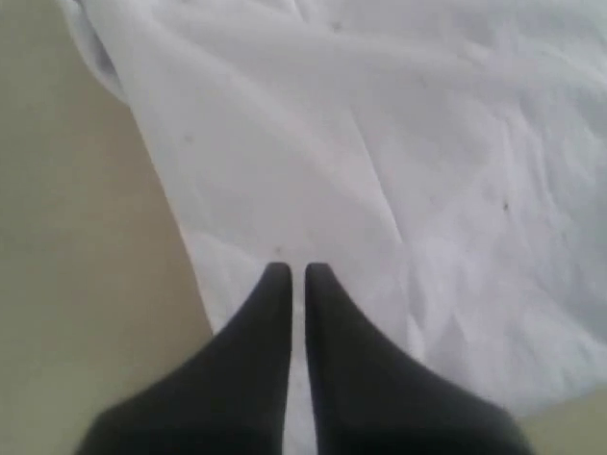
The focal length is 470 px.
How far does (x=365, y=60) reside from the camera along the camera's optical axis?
0.26 meters

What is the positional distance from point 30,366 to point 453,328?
0.681 ft

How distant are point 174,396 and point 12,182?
205 millimetres

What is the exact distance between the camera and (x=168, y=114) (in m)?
0.23

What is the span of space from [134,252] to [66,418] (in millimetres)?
80

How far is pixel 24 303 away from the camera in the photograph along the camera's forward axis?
0.737 ft

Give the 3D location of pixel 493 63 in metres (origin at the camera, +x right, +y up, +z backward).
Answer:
(0.108, 0.093, -0.267)

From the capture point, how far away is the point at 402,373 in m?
0.08

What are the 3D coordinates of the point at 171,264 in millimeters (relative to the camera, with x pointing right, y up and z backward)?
(-66, -18, -237)

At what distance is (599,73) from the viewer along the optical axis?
27.5 cm

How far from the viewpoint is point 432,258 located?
0.833 feet

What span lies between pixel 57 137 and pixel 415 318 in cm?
20.3

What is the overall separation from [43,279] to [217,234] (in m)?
0.08

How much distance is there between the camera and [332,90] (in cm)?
25.5

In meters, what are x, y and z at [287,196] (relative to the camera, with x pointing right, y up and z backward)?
(-0.009, 0.016, -0.248)

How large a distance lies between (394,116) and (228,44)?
0.318ft

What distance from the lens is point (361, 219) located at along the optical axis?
0.832 feet

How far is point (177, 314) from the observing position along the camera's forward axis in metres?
0.24
